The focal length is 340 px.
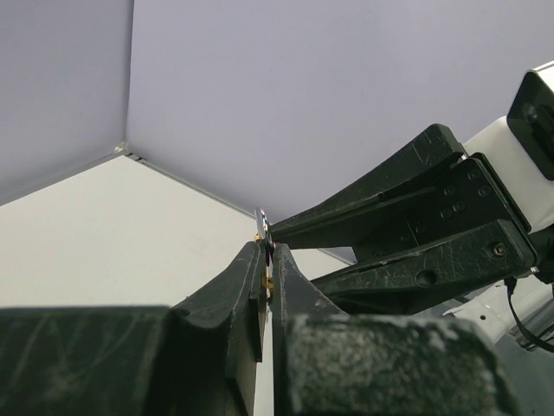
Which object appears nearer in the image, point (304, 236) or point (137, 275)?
point (304, 236)

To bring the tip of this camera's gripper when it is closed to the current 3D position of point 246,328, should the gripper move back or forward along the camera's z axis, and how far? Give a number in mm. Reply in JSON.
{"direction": "back", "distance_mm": 79}

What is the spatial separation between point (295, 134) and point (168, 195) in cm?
30.7

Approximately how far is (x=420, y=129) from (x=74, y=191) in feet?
2.208

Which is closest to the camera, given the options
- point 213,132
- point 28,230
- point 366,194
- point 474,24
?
point 366,194

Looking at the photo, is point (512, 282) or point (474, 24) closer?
point (512, 282)

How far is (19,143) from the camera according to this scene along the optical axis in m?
0.605

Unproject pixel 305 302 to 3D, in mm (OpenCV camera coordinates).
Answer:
(6, 22, 81)

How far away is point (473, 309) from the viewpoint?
1.466ft

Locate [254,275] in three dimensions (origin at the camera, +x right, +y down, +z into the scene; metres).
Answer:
(-0.008, 0.019, 0.102)

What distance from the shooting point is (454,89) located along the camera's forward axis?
22.35 inches

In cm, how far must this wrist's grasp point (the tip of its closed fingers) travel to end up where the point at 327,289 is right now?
4.3

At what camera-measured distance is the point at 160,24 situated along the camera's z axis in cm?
69.5

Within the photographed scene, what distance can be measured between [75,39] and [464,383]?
77.8 centimetres

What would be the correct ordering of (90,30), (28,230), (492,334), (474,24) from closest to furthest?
(492,334) → (474,24) → (28,230) → (90,30)

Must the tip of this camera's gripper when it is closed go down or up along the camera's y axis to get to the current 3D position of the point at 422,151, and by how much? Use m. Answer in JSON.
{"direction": "up", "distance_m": 0.048}

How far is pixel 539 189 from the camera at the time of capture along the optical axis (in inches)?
6.08

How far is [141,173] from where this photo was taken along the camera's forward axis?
2.561 ft

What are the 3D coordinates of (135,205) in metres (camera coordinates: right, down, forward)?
(-0.294, -0.011, 0.685)

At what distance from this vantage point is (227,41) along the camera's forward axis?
0.665m

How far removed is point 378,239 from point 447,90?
1.560 feet

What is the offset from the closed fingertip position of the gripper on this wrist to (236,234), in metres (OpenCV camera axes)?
(-0.088, 0.032, 0.563)

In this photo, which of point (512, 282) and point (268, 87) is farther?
point (268, 87)

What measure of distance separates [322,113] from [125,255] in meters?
0.448

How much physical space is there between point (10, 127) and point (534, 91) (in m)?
0.725

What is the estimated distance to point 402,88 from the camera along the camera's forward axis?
595 millimetres

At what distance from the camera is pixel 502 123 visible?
16.6 cm
